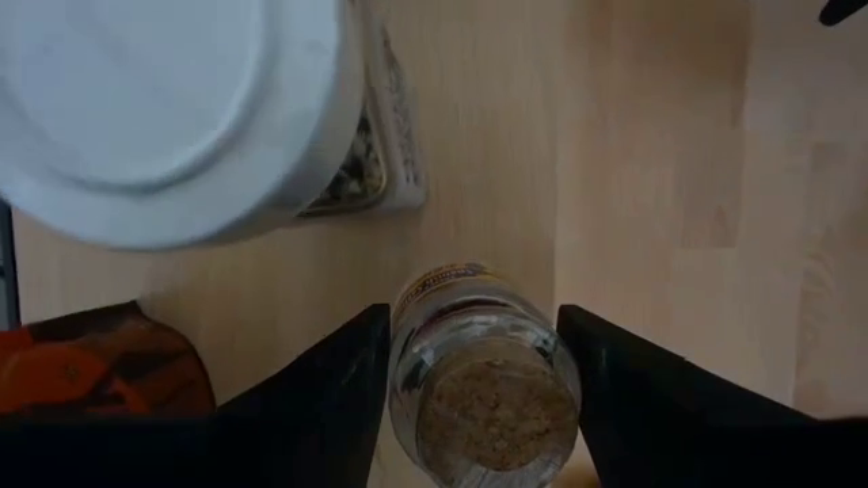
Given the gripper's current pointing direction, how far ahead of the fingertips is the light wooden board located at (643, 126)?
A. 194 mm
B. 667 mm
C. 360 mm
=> A. 194 mm
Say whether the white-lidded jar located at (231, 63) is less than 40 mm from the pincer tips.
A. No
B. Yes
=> A. No
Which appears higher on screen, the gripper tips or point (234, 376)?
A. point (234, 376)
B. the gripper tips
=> B. the gripper tips
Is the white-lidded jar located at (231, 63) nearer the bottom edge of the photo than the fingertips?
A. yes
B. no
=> B. no
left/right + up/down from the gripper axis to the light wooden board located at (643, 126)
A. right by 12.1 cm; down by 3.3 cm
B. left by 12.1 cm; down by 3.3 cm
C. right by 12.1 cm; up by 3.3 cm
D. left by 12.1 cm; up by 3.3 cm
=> C. right by 12.1 cm; up by 3.3 cm
